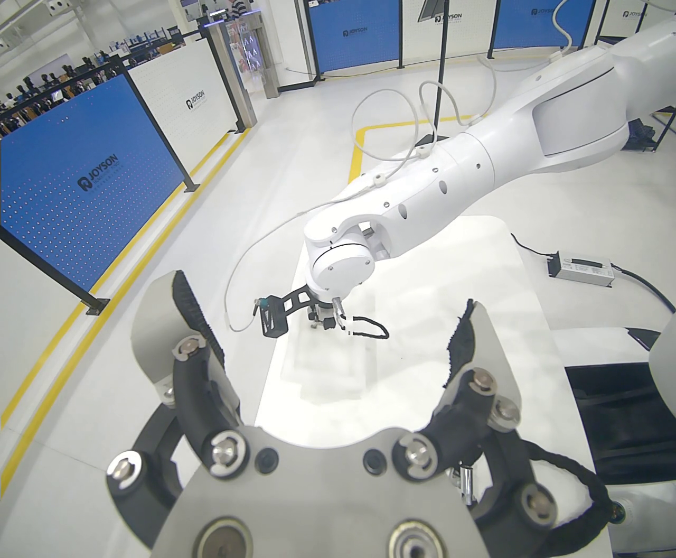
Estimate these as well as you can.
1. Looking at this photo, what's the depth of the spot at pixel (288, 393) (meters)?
0.527 m
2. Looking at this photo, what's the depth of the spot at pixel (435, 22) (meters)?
3.610 m
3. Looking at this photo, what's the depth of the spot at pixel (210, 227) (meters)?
2.115 m
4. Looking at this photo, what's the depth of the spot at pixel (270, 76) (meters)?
4.076 m
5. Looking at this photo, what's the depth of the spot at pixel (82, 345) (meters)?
1.528 m
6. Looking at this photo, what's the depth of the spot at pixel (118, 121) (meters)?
1.819 m
